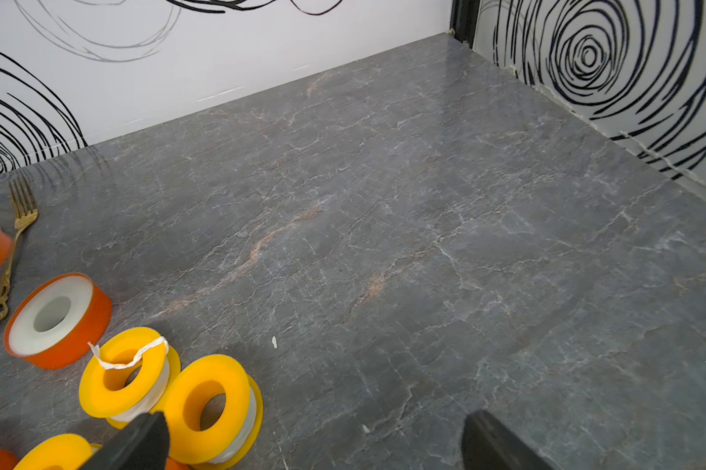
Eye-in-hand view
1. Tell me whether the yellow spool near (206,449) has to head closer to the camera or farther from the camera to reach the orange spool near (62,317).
farther
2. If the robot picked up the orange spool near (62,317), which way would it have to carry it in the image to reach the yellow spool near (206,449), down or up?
down
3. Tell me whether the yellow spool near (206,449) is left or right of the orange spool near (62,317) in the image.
right
